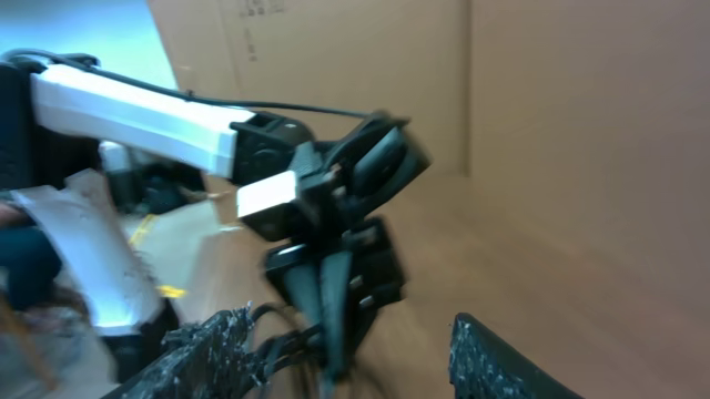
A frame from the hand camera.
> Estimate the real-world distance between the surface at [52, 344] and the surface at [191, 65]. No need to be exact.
approx 2.14 metres
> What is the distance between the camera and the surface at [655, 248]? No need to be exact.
0.57 metres or so.
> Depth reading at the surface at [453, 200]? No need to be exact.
I'd estimate 1.00 metres.
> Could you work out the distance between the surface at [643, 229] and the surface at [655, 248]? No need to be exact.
0.03 metres
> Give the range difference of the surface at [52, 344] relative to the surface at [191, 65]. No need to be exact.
It's 1.19 metres deeper.
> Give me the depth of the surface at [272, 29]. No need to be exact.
Maybe 0.89 metres.
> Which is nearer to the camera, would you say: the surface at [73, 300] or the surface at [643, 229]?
The surface at [643, 229] is closer.
